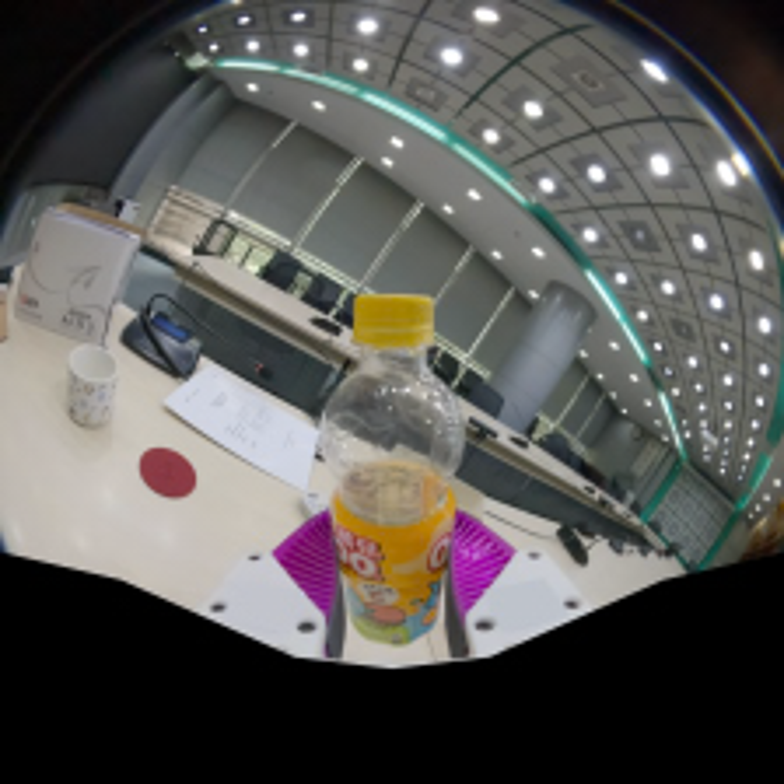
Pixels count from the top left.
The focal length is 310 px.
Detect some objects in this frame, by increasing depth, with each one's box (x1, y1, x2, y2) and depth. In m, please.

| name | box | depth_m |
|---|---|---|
| red round coaster | [140, 448, 196, 497] | 0.318 |
| black conference microphone | [122, 294, 273, 382] | 0.525 |
| white paper sheet | [164, 368, 318, 490] | 0.529 |
| black chair | [469, 382, 504, 416] | 3.516 |
| black chair | [539, 434, 574, 466] | 3.629 |
| black chair | [192, 220, 238, 256] | 3.866 |
| black chair | [259, 252, 304, 290] | 4.151 |
| black chair | [301, 273, 343, 315] | 4.559 |
| black chair | [332, 294, 354, 329] | 4.904 |
| black chair | [434, 350, 458, 385] | 6.166 |
| black chair | [458, 371, 483, 399] | 6.586 |

